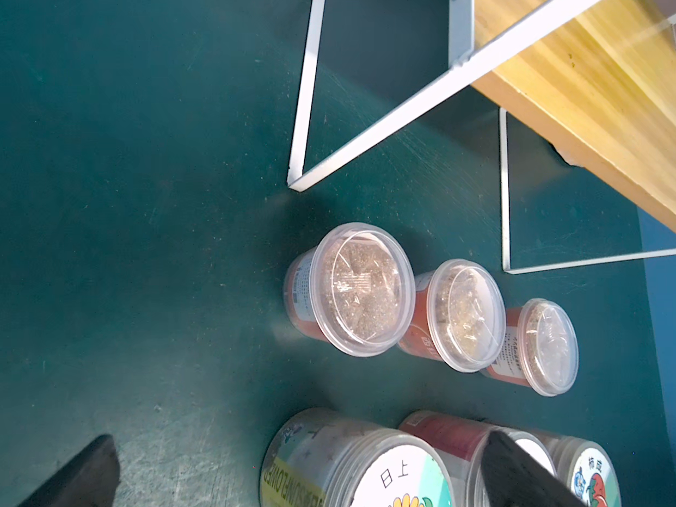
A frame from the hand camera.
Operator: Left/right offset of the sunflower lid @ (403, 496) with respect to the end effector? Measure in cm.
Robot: 5.1 right
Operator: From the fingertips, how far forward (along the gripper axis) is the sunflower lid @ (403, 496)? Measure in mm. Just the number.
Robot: 44
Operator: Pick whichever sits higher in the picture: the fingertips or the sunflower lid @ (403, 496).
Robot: the fingertips
